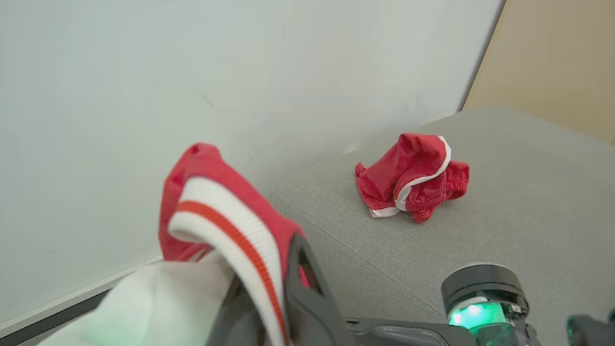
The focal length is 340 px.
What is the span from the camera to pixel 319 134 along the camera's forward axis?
1045 millimetres

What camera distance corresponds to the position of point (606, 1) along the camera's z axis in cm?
123.8

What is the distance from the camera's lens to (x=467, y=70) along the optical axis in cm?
160.7

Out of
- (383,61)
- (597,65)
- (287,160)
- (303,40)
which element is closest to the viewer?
(303,40)

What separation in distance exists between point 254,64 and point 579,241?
68.6cm

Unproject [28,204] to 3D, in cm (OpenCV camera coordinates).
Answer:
(-47.6, 4.9, 52.3)

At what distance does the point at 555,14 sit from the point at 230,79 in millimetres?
1246

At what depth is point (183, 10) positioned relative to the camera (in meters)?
0.608

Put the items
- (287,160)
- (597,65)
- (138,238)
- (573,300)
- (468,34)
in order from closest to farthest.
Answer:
(573,300) → (138,238) → (287,160) → (597,65) → (468,34)

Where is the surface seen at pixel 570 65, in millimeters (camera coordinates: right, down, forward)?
(937, -382, 1340)

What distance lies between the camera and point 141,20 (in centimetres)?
56.3

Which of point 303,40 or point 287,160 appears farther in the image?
point 287,160

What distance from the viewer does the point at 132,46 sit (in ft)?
1.860

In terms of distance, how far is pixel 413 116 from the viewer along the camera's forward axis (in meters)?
1.447

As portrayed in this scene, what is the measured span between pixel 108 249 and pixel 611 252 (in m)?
0.933

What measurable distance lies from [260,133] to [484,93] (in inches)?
43.50

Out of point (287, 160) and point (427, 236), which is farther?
point (287, 160)

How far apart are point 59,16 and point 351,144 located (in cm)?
89.0

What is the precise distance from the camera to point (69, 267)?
61.8cm

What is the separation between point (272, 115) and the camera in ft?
2.854

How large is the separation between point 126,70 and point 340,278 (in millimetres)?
501

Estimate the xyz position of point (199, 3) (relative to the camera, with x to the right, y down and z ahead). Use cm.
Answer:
(-19.3, -30.1, 62.5)

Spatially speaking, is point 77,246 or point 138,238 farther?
point 138,238
